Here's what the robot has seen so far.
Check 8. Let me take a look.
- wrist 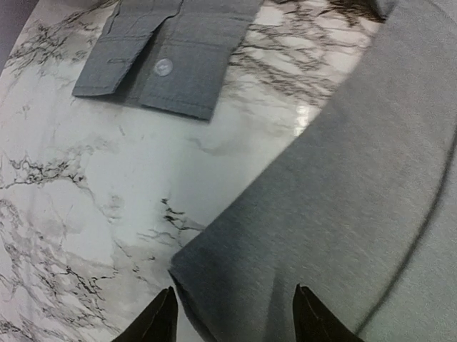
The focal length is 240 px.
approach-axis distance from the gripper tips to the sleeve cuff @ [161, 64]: 4.0 inches
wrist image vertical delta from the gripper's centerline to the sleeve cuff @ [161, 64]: up 3.7 inches
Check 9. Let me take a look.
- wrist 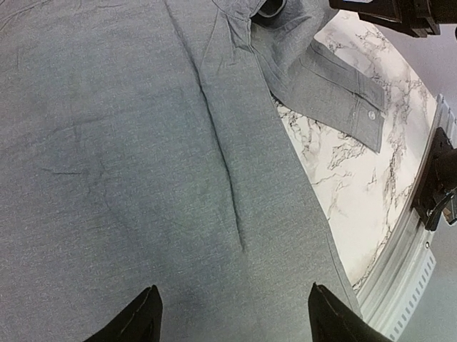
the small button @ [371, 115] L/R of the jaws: right
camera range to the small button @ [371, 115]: 10.8 inches
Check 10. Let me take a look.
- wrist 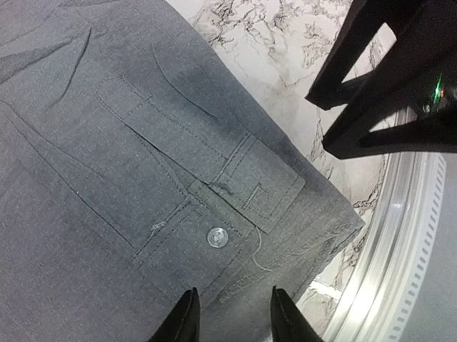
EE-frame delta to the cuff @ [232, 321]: left 0.1 inches; down 2.4 inches; forward 1.0 inches
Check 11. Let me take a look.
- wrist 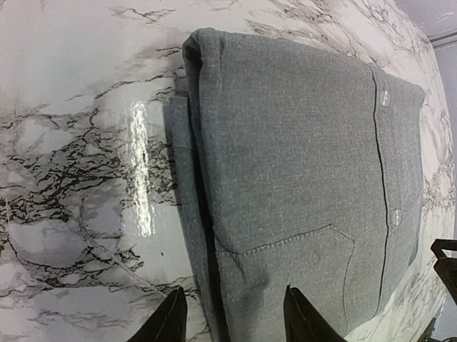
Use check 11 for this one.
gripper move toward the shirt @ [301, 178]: right 1.3 inches; up 1.4 inches; forward 1.9 inches
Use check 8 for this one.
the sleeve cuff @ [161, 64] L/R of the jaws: left
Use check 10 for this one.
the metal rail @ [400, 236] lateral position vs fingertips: right 6.7 inches
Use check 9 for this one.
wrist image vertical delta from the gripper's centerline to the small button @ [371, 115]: up 1.8 inches
